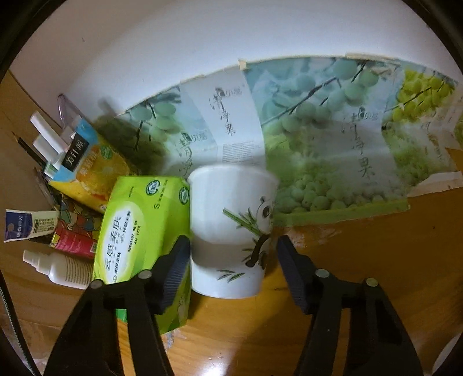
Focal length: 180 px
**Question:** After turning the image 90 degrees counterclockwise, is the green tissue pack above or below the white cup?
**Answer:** Below

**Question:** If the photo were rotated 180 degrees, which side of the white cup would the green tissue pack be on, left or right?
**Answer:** Right

